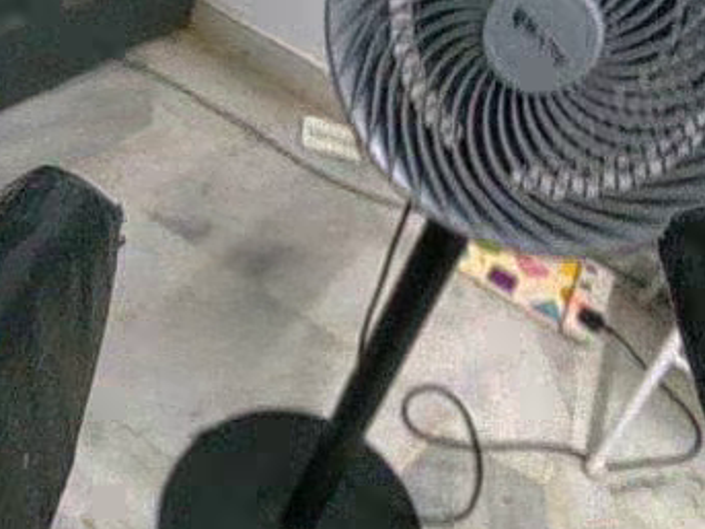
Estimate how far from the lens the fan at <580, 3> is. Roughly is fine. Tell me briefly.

The z-distance from the camera to the fan at <580, 3> is 42 centimeters.

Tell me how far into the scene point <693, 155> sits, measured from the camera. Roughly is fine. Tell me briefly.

From where the picture was taken, point <693, 155> is about 44 centimeters away.

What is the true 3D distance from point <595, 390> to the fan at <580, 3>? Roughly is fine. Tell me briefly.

The estimated distance from the fan at <580, 3> to point <595, 390> is 92 centimeters.

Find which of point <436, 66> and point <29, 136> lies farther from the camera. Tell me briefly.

Out of point <436, 66> and point <29, 136>, the one further from the camera is point <29, 136>.

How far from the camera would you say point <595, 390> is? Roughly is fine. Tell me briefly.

In this image, the depth of point <595, 390> is roughly 125 centimeters.

